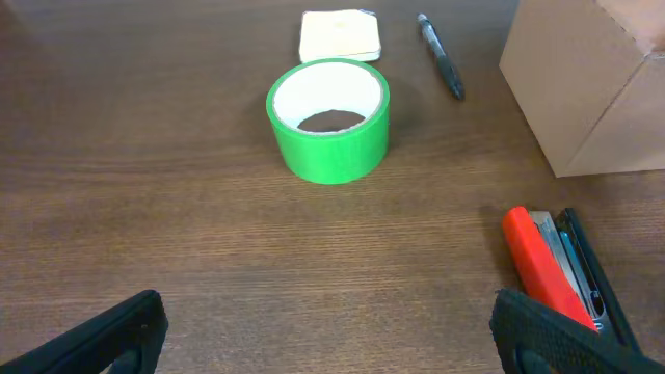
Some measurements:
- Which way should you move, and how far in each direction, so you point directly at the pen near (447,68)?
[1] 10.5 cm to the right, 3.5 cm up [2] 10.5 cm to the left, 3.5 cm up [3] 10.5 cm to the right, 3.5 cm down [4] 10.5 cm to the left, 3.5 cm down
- 1
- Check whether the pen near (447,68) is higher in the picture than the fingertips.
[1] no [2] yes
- 2
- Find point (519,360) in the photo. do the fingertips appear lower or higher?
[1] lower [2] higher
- 2
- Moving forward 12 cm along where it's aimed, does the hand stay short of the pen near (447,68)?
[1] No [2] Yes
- 2
